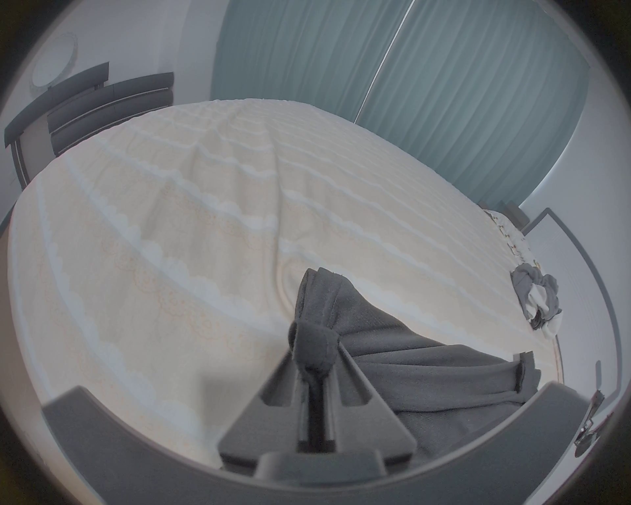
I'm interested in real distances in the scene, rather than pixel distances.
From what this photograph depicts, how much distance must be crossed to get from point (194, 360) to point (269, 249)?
0.312ft

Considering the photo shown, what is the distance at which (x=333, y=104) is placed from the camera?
111.3cm

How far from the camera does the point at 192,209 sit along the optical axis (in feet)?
0.435

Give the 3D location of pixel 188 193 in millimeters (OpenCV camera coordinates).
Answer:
(-126, -59, 141)

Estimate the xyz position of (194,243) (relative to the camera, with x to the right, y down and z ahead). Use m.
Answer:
(-0.094, -0.007, 0.116)

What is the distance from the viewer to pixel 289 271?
5.29 inches

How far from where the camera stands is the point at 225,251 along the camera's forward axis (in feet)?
0.403

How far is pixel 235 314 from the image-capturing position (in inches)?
3.89

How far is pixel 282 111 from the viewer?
0.508 meters

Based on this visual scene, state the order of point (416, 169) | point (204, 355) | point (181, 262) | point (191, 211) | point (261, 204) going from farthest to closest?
point (416, 169)
point (261, 204)
point (191, 211)
point (181, 262)
point (204, 355)

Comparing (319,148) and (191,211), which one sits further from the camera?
(319,148)

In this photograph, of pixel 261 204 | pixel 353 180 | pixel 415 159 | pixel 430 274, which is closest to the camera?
pixel 261 204

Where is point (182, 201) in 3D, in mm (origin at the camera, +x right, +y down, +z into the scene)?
(-126, -49, 133)

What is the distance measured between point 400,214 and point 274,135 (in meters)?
0.293

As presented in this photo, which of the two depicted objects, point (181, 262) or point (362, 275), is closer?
point (181, 262)

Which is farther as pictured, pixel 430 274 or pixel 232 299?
pixel 430 274

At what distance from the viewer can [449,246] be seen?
0.892 feet

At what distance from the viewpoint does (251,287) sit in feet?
0.376

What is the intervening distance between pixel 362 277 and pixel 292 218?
92 millimetres

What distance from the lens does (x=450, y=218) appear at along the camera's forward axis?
38.6cm

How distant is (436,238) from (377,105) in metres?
1.362

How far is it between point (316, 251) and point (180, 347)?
127 millimetres
